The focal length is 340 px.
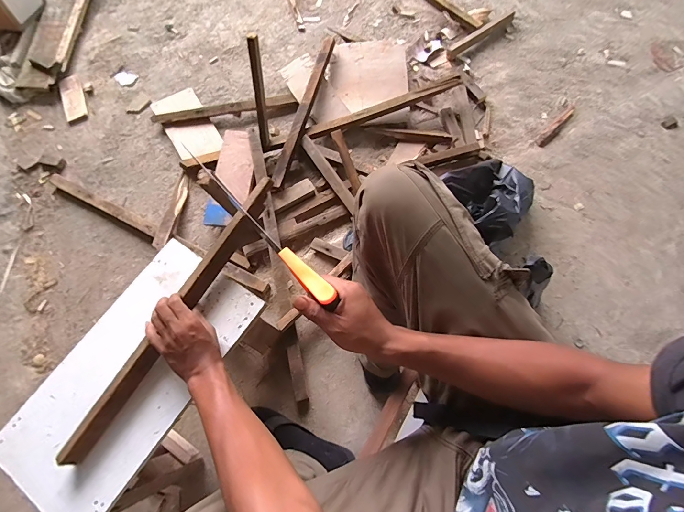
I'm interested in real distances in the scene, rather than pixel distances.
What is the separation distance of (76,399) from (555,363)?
695mm

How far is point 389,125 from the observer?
99.8 centimetres

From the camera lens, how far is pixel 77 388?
556mm

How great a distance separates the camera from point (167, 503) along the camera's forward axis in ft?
2.37

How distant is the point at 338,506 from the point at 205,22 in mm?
1406

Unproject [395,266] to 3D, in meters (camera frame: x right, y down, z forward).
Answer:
(0.072, 0.014, 0.455)

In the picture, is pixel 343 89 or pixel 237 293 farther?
pixel 343 89

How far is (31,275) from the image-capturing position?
88.4 cm

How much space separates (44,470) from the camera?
0.51 metres

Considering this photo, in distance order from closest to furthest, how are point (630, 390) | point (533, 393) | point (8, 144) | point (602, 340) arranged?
1. point (630, 390)
2. point (533, 393)
3. point (602, 340)
4. point (8, 144)

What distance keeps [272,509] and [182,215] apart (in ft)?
2.63

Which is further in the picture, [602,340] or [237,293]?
[602,340]

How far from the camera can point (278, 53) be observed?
3.656ft

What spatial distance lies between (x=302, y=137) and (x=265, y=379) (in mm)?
643

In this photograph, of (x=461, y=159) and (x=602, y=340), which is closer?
(x=602, y=340)

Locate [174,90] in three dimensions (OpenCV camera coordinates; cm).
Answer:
(-52.8, -52.2, 107.8)

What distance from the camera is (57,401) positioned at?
0.55 meters

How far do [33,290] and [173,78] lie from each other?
2.424ft

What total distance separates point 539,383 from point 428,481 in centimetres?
17.7

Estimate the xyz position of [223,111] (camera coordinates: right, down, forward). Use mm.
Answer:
(-356, -436, 1024)

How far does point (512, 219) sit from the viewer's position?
2.517 ft

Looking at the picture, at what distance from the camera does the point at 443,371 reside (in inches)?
15.89

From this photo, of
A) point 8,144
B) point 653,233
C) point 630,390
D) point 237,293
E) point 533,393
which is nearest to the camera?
point 630,390
